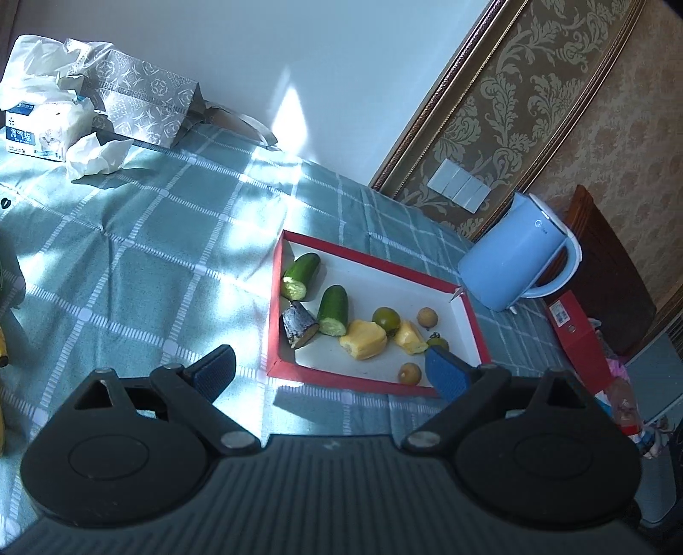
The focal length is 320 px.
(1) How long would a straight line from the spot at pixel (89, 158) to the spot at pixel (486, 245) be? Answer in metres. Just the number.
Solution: 0.70
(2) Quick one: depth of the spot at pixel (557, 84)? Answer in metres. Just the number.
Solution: 0.56
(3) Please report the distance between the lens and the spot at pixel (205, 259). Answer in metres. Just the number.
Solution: 0.34
